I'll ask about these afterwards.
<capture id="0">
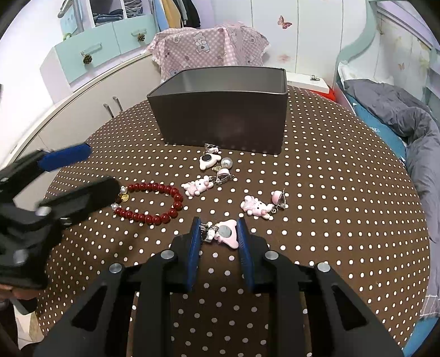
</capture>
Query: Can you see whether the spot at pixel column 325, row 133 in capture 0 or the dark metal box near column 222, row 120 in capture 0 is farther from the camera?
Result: the spot at pixel column 325, row 133 in capture 0
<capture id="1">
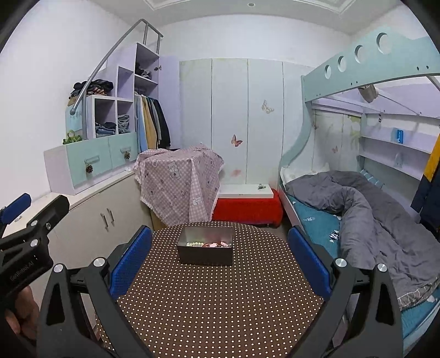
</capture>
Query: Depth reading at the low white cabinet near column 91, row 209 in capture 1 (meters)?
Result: 0.733 m
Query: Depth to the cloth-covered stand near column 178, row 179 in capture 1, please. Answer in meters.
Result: 1.222 m
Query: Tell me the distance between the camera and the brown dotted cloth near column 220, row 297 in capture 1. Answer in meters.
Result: 0.310 m
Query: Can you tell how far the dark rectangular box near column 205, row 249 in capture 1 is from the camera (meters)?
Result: 0.392 m
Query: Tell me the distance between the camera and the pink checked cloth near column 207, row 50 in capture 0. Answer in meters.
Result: 0.765 m
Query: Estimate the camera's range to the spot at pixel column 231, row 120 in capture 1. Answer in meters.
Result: 1.758 m
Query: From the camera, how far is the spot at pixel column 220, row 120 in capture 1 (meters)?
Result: 1.770 m
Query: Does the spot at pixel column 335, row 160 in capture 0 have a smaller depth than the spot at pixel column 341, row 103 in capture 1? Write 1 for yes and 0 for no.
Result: 1
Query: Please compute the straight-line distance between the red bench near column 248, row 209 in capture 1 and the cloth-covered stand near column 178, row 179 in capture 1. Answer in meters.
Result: 0.785 m
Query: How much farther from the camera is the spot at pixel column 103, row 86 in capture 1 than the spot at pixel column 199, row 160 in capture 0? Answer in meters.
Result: 0.693 m
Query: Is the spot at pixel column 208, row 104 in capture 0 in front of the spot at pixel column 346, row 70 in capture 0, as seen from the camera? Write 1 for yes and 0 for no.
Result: 1
